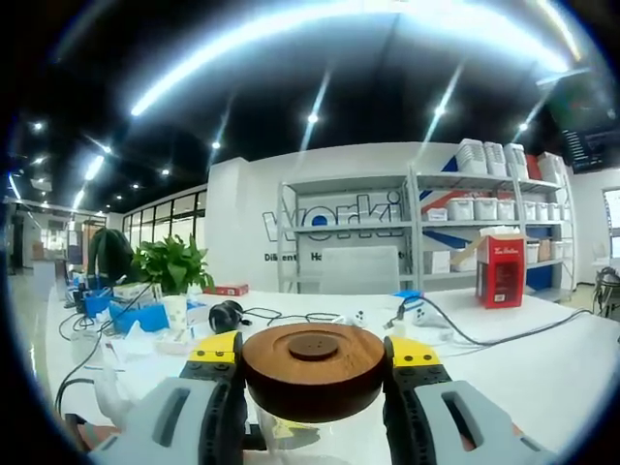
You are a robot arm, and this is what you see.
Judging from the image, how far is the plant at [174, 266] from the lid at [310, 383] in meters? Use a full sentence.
Measured point to point, the plant at [174, 266] and the lid at [310, 383] are 0.69 meters apart.
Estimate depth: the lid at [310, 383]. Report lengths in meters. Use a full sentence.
In this image, the depth of the lid at [310, 383] is roughly 0.06 meters.
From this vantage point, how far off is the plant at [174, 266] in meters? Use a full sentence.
The distance between the lens and the plant at [174, 266] is 0.56 meters.
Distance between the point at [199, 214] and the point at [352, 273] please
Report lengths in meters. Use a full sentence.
The distance from the point at [199, 214] to the point at [352, 273] is 3.84 meters.
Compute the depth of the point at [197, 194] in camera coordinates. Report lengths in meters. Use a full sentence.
Along the camera's viewing axis, the point at [197, 194] is 3.82 meters out.
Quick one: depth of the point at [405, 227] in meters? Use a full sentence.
The camera is separated from the point at [405, 227] by 2.08 meters.
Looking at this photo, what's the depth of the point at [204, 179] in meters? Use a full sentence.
The range from the camera to the point at [204, 179] is 3.71 meters.
